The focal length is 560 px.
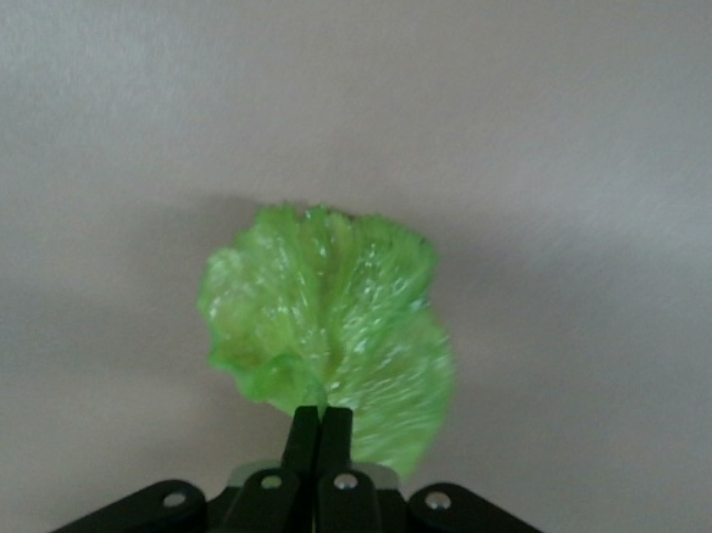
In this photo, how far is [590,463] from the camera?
0.825 feet

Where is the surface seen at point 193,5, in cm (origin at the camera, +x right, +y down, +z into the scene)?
(-5.9, -9.5, 19.8)

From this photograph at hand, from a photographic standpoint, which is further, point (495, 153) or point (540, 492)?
point (540, 492)

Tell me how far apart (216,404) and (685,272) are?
206 mm

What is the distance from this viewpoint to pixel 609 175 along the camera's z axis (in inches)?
8.94

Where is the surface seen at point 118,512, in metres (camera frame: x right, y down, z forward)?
(-0.046, 0.047, 0.108)

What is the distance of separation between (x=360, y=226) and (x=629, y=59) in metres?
0.128

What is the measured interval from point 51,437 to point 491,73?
0.225m

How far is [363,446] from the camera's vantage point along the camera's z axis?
19.3 centimetres

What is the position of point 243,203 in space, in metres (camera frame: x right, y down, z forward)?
(-0.043, -0.024, 0.213)

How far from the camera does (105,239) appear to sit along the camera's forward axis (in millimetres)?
210

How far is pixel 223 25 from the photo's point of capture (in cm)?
20.0

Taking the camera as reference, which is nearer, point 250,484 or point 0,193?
point 250,484

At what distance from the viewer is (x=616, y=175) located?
227mm

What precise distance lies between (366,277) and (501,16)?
0.374 feet

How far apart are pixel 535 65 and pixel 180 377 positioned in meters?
0.187

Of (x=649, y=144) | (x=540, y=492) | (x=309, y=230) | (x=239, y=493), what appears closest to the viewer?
(x=239, y=493)

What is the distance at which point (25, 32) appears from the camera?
0.193 meters

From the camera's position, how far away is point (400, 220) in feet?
0.724

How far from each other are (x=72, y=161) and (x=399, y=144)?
0.122 meters

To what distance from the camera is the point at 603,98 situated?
0.724 ft

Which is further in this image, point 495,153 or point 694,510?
point 694,510

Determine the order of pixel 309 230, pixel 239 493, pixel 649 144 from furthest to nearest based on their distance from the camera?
pixel 649 144, pixel 309 230, pixel 239 493
